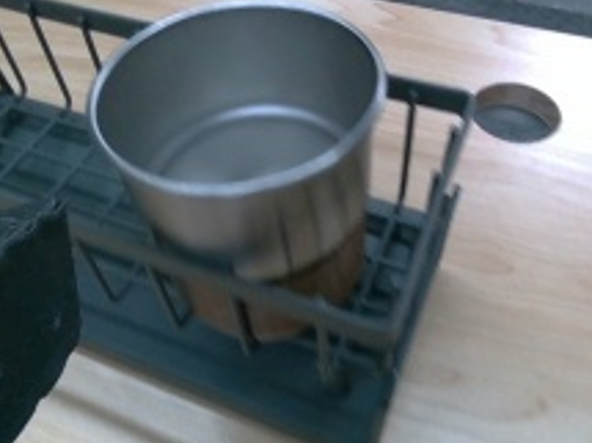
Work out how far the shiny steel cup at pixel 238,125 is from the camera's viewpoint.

Roughly 205 mm.

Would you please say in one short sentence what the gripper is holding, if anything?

The gripper does not appear to be holding anything.

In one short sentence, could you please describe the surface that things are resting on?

Things are resting on a light-coloured surface with a wood grain.

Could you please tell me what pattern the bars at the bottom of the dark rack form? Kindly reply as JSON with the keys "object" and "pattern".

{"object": "dark rack", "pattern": "grid"}

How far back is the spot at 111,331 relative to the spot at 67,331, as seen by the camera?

Roughly 156 mm.

